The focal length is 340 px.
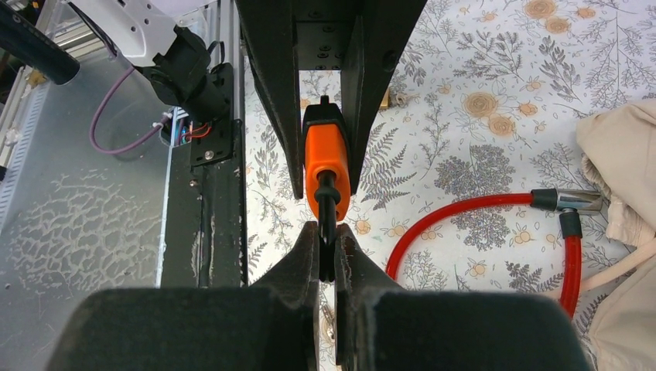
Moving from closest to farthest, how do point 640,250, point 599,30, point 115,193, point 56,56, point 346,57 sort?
1. point 346,57
2. point 640,250
3. point 599,30
4. point 115,193
5. point 56,56

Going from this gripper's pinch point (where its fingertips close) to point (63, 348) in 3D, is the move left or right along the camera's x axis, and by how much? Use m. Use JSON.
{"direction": "left", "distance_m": 0.024}

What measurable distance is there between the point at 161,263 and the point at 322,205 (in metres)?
0.410

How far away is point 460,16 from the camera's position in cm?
50.2

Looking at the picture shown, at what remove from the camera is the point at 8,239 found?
0.565 meters

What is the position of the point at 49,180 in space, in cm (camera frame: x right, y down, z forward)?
(-51.0, -1.6, 60.0)

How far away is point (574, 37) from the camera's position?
43.5 cm

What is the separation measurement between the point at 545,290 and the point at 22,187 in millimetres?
841

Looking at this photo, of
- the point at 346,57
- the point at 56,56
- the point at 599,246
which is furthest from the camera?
the point at 56,56

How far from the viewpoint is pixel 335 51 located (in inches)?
7.27

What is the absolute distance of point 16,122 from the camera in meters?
0.707

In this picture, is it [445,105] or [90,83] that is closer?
[445,105]

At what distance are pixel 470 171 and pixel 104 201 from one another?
0.555 meters

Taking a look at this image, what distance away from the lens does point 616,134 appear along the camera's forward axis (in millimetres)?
310

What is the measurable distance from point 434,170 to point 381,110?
0.387ft

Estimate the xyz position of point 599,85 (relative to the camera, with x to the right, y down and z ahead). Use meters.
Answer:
(0.325, -0.126, 0.400)

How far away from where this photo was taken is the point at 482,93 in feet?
1.439

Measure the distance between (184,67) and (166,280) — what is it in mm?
285

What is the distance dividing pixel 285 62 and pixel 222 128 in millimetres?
418

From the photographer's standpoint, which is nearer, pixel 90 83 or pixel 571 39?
pixel 571 39

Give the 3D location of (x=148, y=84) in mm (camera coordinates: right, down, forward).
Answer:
(-351, -201, 636)

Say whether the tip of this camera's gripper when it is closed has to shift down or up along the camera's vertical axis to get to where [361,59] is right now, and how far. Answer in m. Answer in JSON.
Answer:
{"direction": "up", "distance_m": 0.075}

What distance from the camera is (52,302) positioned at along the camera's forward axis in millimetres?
484

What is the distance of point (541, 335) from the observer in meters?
0.031

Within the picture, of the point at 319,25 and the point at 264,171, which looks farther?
the point at 264,171

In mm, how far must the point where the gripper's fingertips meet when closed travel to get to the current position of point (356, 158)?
44

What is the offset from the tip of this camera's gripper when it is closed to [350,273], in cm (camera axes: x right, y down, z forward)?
(0.6, 0.4, -6.1)
